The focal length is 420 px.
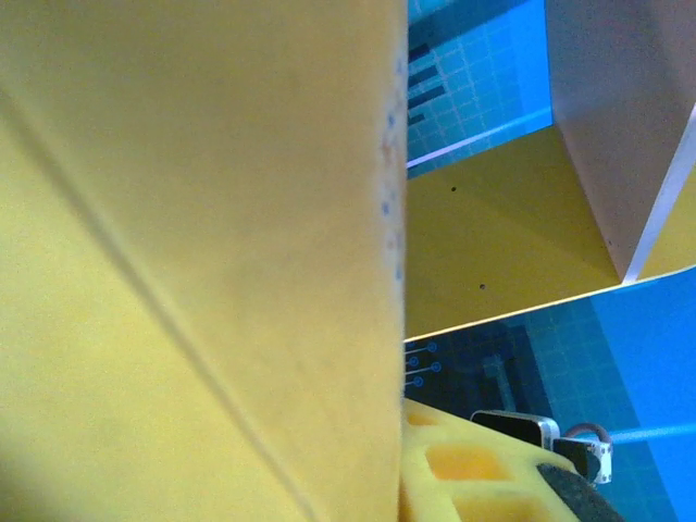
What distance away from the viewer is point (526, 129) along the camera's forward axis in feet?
2.513

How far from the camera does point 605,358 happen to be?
0.660 meters

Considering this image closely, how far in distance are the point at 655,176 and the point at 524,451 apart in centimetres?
24.0

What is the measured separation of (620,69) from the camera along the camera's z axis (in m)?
0.239

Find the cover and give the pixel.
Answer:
(196, 261)

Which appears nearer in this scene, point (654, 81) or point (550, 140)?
point (654, 81)

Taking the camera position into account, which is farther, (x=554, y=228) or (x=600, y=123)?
(x=554, y=228)

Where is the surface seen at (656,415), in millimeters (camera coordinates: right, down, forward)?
(449, 227, 610)

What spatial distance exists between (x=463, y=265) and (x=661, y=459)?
0.430 metres

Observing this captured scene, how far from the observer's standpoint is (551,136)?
1.559 feet

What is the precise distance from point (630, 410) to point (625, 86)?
570 mm

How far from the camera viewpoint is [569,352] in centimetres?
68.5

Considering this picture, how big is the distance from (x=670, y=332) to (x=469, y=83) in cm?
48.5

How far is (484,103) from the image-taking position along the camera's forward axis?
0.691 metres

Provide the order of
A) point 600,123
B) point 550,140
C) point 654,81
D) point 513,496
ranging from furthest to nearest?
point 550,140 > point 600,123 > point 654,81 > point 513,496

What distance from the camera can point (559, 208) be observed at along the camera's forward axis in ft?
1.484

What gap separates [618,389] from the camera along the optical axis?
640mm

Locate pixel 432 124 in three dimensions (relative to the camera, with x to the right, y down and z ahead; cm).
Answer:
(14.4, -23.2, 72.1)
